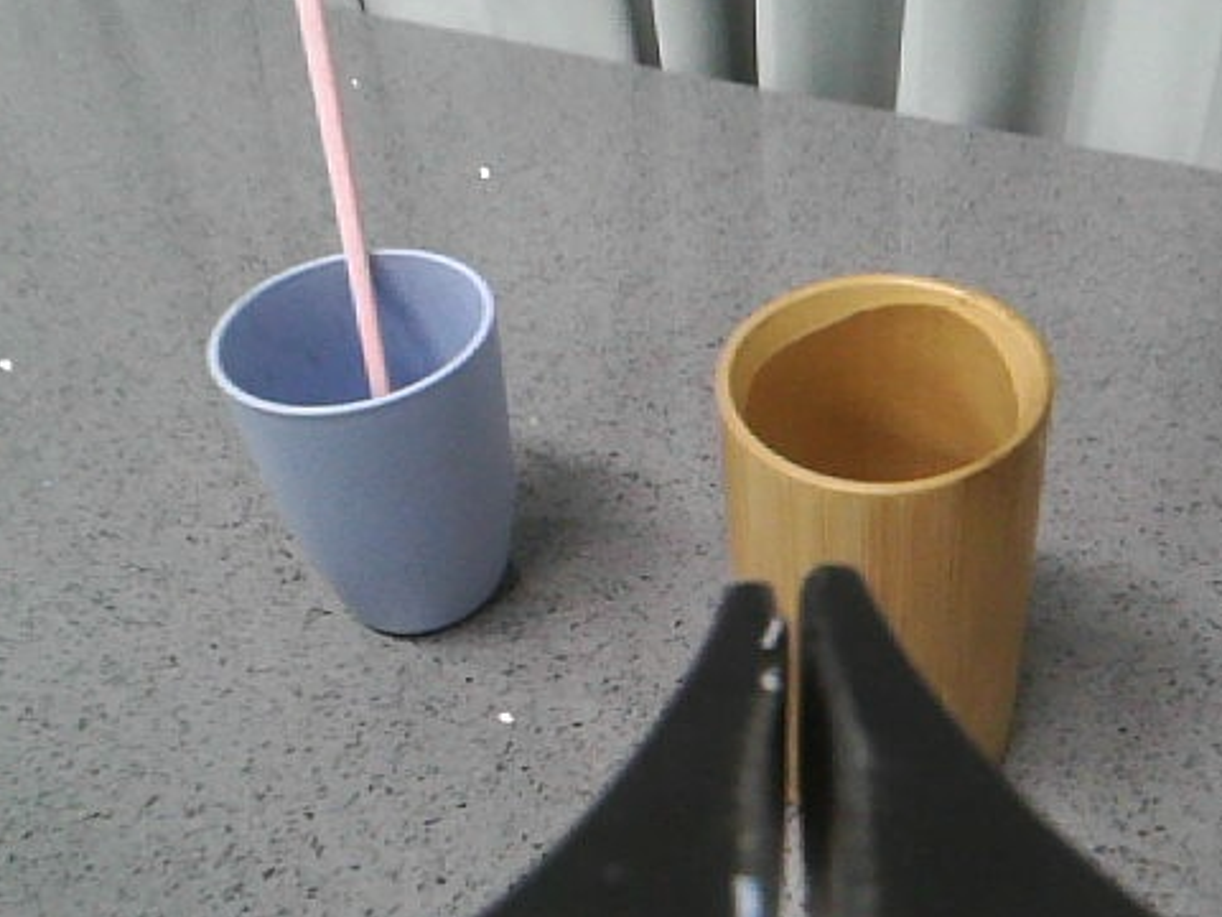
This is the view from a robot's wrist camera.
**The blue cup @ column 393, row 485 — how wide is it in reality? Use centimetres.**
approximately 7.1 centimetres

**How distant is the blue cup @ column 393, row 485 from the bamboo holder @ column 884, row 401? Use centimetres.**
approximately 13.7 centimetres

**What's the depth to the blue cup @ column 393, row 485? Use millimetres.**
approximately 347 millimetres

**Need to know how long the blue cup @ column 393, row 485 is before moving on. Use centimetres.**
approximately 11.8 centimetres

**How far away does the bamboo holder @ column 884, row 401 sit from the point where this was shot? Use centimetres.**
approximately 34.3 centimetres

